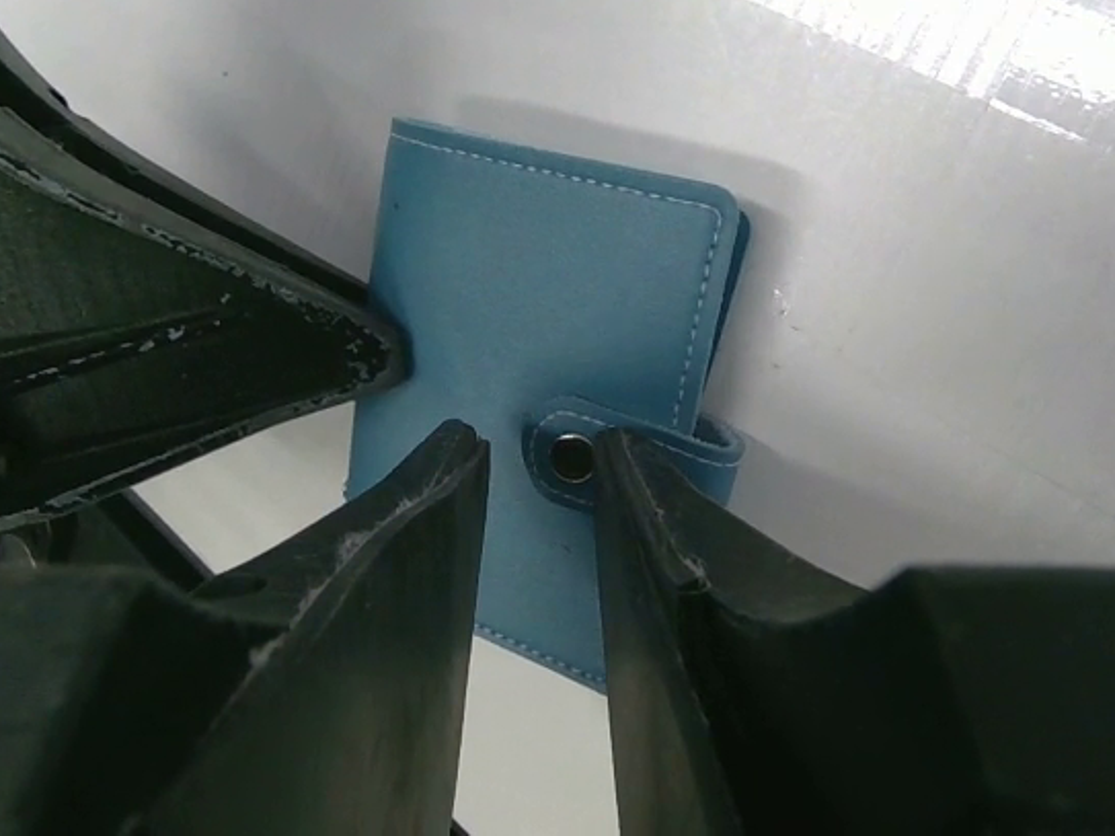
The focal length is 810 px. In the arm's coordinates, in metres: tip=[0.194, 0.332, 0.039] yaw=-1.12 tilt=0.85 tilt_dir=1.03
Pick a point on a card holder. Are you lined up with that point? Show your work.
Card holder: at (559, 286)
Going straight down, the gripper lands at: (548, 442)
Offset right in the image ≈ 0.000 m
Offset up in the image ≈ 0.029 m
Image right, in the arm's axes = (cos(yaw), sin(yaw)) = (cos(-1.12), sin(-1.12)) = (0.436, -0.900)
Image up, in the arm's axes = (-sin(yaw), cos(yaw)) = (0.900, 0.436)
Move = offset right × image right + offset up × image up = 0.000 × (0.436, -0.900) + 0.029 × (0.900, 0.436) = (0.026, 0.013) m
Target = tip + move = (0.194, 0.332) + (0.026, 0.013) = (0.220, 0.345) m
Length of the move = √(0.026² + 0.013²) = 0.029 m
Lined up (within 0.02 m)? 0.029 ≥ 0.02, so no
